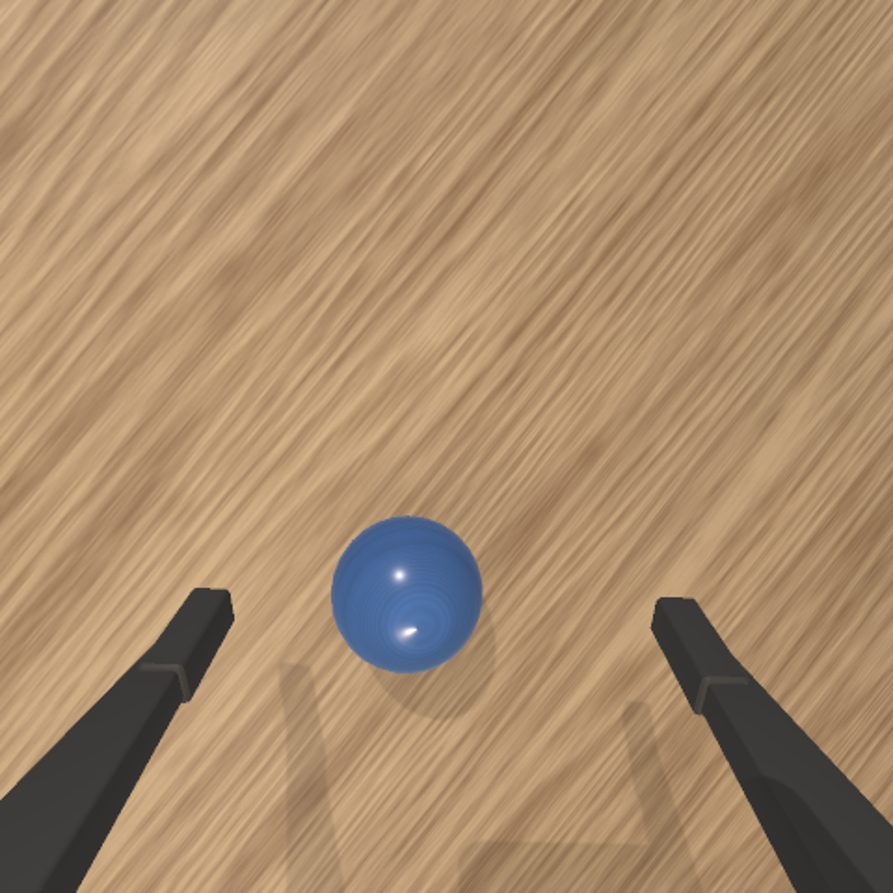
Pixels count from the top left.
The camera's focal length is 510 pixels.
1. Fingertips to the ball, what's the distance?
approximately 10 mm
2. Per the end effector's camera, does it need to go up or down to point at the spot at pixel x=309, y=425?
up
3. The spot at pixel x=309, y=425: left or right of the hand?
left
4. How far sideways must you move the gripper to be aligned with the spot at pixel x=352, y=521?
left by 26 mm
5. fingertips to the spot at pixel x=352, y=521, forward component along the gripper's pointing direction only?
approximately 41 mm
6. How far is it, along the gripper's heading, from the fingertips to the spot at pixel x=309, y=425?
approximately 47 mm
